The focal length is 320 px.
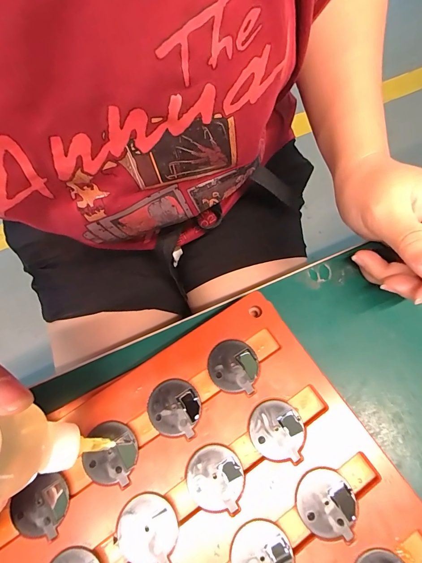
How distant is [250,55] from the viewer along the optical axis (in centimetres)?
16.4

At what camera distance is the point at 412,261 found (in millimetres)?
166

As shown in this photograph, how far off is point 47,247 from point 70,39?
0.850 ft

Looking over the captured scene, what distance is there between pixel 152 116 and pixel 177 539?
220 millimetres

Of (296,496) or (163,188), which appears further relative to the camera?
(163,188)

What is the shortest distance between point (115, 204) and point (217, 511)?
197 mm

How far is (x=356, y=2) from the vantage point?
23.4 centimetres

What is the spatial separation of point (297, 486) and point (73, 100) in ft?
0.750

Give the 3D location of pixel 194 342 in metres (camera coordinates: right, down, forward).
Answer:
(-0.010, 0.036, 0.187)

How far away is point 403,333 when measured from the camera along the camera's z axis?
209 mm

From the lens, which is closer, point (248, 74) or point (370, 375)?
point (248, 74)

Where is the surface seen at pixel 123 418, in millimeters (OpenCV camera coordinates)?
(-48, 75, 174)

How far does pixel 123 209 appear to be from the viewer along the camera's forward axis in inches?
9.15

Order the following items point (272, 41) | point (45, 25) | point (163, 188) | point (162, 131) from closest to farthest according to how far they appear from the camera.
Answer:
point (45, 25) → point (272, 41) → point (162, 131) → point (163, 188)

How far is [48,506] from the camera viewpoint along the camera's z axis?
0.519 ft

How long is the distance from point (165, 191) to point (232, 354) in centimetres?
12.9

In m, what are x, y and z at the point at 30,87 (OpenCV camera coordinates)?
(-0.088, -0.094, 0.153)

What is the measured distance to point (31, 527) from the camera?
155 millimetres

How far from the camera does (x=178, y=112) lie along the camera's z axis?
0.178m

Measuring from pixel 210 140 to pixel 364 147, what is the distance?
108 mm

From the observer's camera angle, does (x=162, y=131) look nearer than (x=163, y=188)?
Yes

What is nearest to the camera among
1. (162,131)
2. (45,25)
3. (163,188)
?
(45,25)

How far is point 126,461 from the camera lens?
0.539 feet
